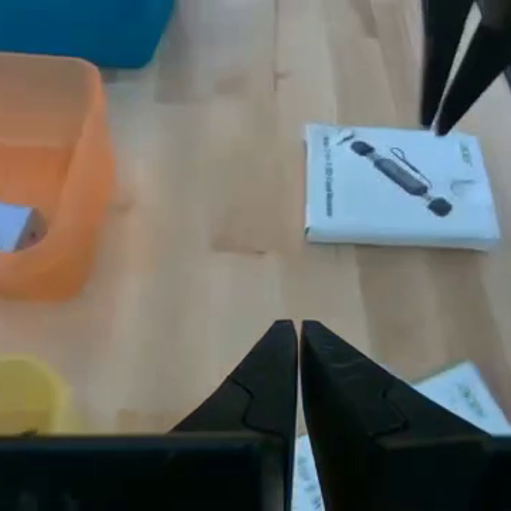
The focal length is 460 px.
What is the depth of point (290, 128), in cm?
33.0
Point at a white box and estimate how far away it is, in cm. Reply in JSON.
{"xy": [399, 192], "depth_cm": 28.9}
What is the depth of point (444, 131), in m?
0.226
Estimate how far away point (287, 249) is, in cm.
28.4
